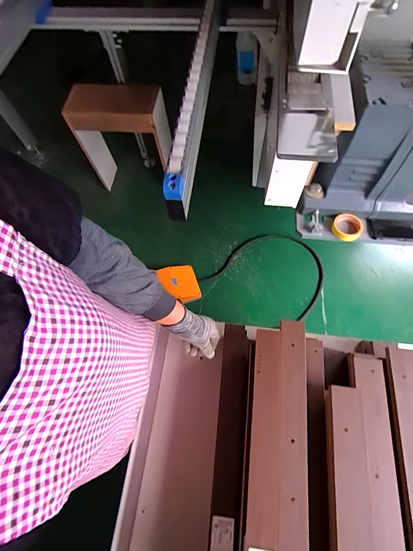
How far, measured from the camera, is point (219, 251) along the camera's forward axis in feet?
5.168

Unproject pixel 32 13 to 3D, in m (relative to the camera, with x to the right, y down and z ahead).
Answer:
(-0.708, -1.065, 1.132)

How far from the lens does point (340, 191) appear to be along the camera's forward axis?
35.23 inches

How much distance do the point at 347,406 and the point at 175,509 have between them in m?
0.477

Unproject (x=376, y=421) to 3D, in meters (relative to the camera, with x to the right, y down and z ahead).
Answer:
(0.328, 0.282, 0.553)

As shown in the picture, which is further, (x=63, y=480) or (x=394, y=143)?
(x=394, y=143)

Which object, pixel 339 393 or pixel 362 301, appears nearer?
pixel 339 393

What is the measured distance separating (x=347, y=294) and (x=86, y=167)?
1.875 m

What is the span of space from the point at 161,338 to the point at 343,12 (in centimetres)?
79.8

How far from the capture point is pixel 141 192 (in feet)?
5.940

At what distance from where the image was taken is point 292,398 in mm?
552

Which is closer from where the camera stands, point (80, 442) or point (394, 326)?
point (80, 442)

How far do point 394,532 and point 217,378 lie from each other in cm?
43.7

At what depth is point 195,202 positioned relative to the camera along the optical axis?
65.75 inches

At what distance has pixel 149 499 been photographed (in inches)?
26.00

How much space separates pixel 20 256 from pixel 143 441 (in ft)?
2.082

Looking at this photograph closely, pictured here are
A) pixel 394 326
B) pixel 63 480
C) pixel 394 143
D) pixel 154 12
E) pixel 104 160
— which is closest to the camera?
pixel 63 480

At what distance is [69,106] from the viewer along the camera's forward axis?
1233 mm

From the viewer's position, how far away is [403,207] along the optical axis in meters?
0.900

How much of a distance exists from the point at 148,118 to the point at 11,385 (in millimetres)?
1328

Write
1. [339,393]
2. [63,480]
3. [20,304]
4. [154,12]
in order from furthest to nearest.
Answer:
[154,12]
[339,393]
[63,480]
[20,304]

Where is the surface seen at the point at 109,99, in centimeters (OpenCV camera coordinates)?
(-44.2, -80.9, 128.4)

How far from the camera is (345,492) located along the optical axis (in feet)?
1.729
